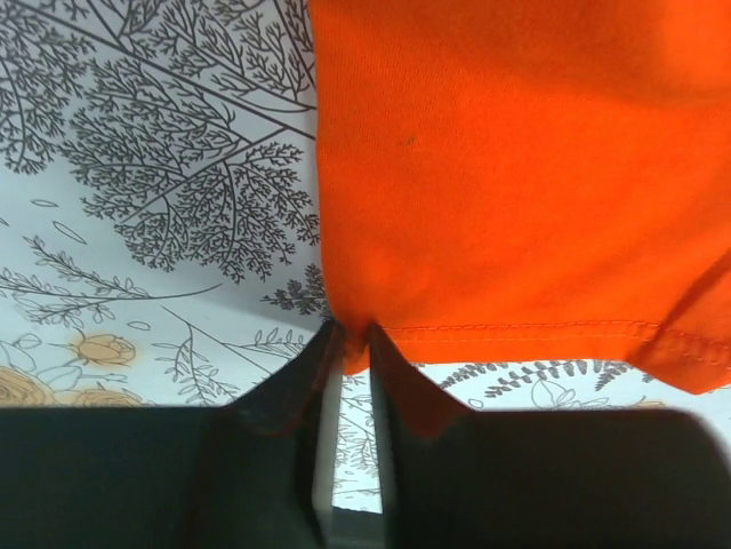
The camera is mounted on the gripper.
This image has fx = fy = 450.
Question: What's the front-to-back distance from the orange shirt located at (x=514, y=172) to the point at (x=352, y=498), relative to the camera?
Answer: about 0.148 metres

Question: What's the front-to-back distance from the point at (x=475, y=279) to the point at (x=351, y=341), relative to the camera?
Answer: about 0.021 metres

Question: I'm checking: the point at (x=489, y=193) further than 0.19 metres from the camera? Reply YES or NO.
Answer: NO

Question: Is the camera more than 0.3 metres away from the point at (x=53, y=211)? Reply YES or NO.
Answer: NO

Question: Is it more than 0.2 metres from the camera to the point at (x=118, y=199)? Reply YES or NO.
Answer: NO

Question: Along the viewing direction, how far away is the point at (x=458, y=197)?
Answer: about 0.111 metres

